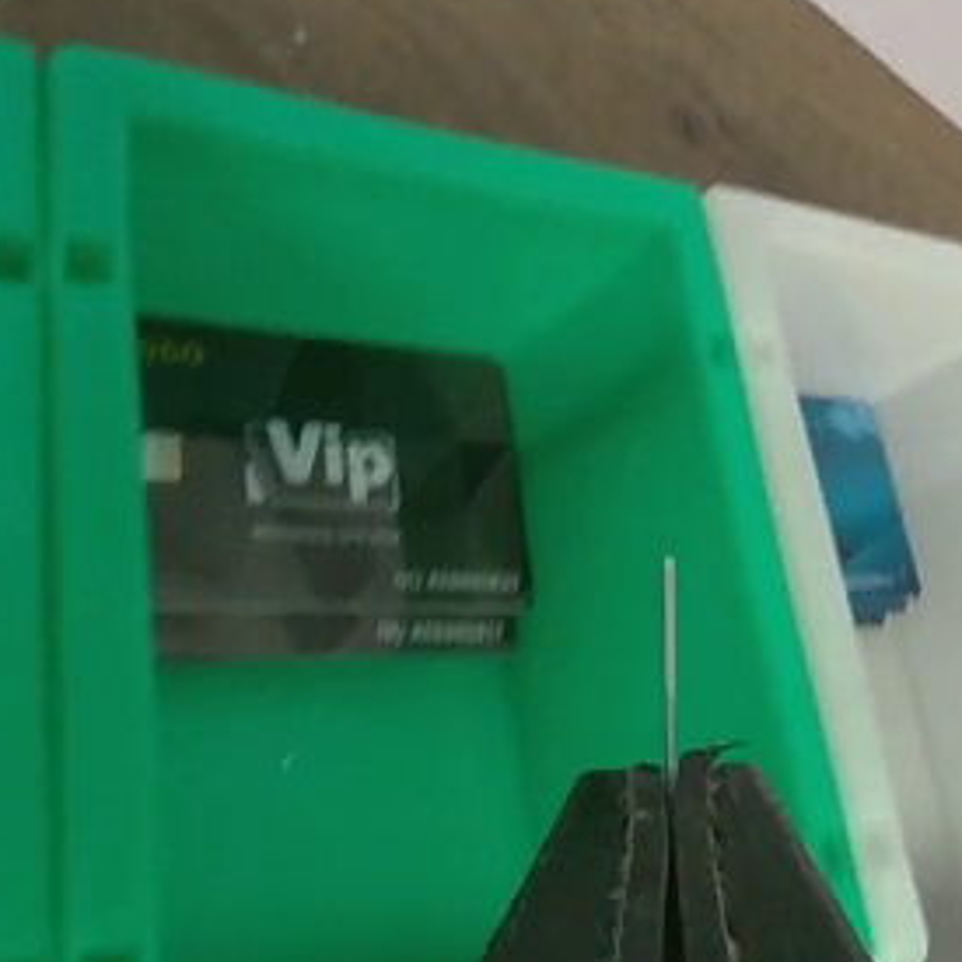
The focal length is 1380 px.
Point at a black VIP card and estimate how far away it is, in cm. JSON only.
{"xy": [337, 505], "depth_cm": 25.5}
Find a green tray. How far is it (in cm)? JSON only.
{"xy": [295, 837], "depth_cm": 24.1}
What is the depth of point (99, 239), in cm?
18.4
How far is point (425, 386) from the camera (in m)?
0.28
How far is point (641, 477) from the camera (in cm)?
25.6
